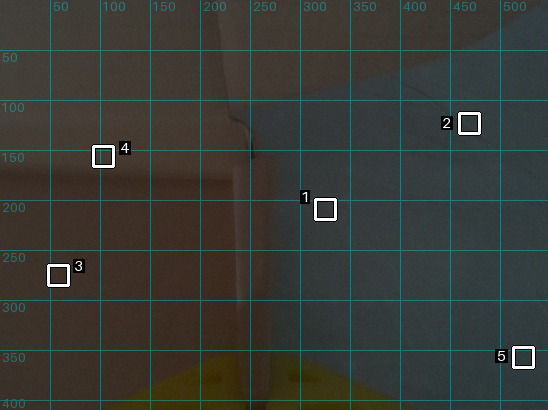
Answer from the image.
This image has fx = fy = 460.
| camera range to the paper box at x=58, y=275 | 11.2 centimeters. |
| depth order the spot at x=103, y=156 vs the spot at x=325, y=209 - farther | The spot at x=325, y=209. |
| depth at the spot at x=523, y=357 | 14.1 centimeters. |
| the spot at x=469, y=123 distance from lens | 14.7 centimeters. |
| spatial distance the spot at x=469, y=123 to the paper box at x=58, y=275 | 12.9 centimeters. |
